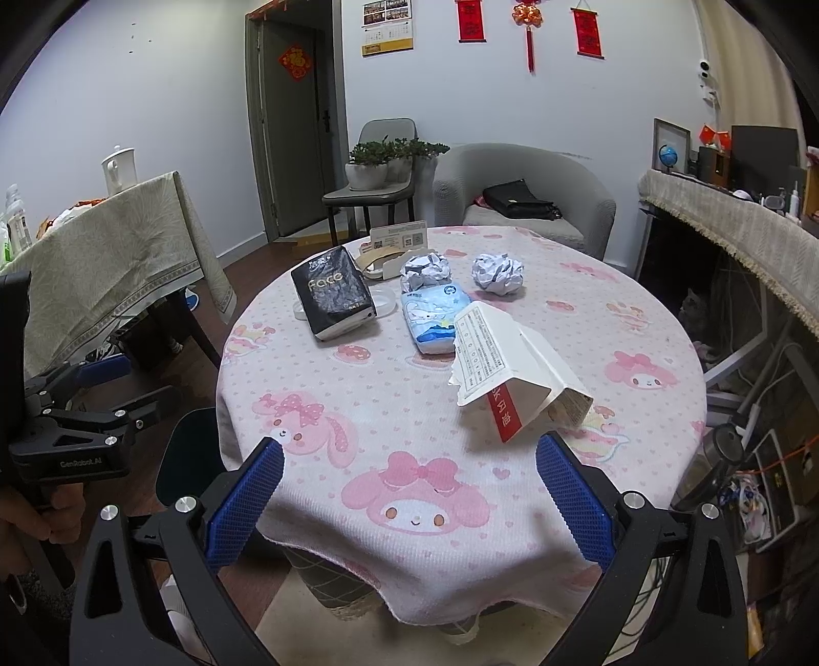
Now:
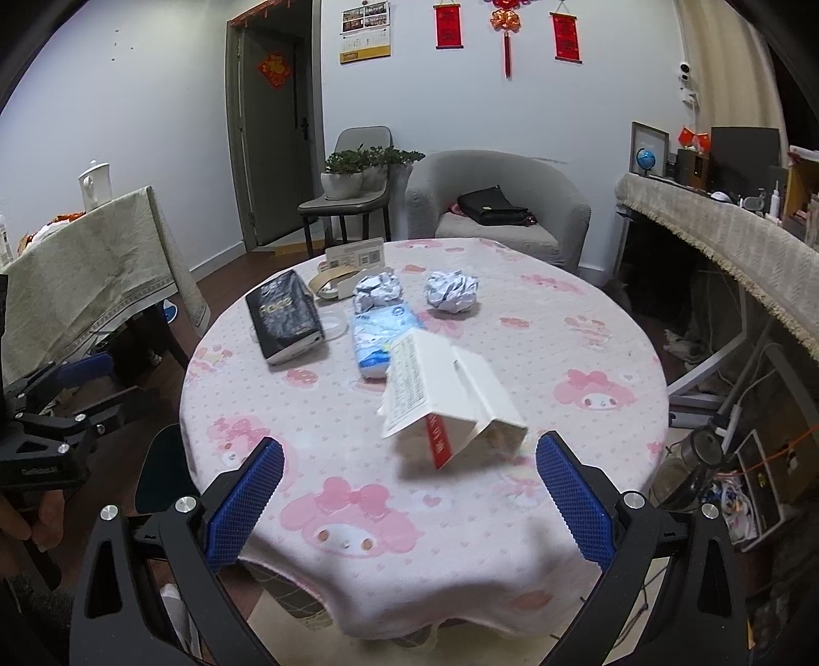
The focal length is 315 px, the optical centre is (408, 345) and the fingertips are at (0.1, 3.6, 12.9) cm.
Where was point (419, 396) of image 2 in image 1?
[497, 363]
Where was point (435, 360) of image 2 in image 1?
[504, 331]
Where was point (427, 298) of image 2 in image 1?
[476, 280]
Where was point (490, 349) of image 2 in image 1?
[541, 330]
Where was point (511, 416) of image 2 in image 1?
[579, 387]
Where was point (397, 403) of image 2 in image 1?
[472, 372]
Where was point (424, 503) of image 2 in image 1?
[493, 476]
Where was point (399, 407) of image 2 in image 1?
[473, 375]
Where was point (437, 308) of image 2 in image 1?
[485, 290]
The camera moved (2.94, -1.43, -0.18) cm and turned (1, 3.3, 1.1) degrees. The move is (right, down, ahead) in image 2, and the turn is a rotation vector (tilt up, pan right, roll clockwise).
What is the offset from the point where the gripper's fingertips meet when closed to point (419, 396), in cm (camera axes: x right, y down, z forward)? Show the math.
Match in image 1: (497, 363)
Lens distortion: small
Corrected for the turn = (497, 363) rotated by (-1, -3.3, -1.1) degrees = (478, 367)
Disparity in x = 478 − 419 = 59 px
Pixels from centre = 478 − 408 = 70 px
Depth = (focal length × move right − pixels from centre × move ahead) ÷ disparity = (315 × 2.94 − 70 × (-0.18)) ÷ 59 = (926.1 − (-12.6)) ÷ 59 = 938.7 ÷ 59 = 15.9 cm
Right of the camera = (x − centre x) × depth ÷ focal length = (419 − 408) × 15.9 ÷ 315 = 0.6 cm
Down from the camera = (y − centre y) × depth ÷ focal length = (396 − 345) × 15.9 ÷ 315 = 2.6 cm
From the fingertips = (right, down, depth) − fingertips = (0.6, 2.6, 15.9) − (0.1, 3.6, 12.9) = (0.5, -1.0, 3.0) cm
Would the fingertips close on that exact spot? no
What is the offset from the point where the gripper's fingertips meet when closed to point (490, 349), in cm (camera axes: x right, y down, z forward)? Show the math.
Match in image 1: (541, 330)
Lens distortion: too large to triangulate
Depth ≈ 26.5 cm
Right of the camera = (x − centre x) × depth ÷ focal length = (490 − 408) × 26.5 ÷ 315 = 6.9 cm
Down from the camera = (y − centre y) × depth ÷ focal length = (349 − 345) × 26.5 ÷ 315 = 0.3 cm
From the fingertips = (right, down, depth) − fingertips = (6.9, 0.3, 26.5) − (0.1, 3.6, 12.9) = (6.8, -3.3, 13.6) cm
Would the fingertips close on that exact spot? no
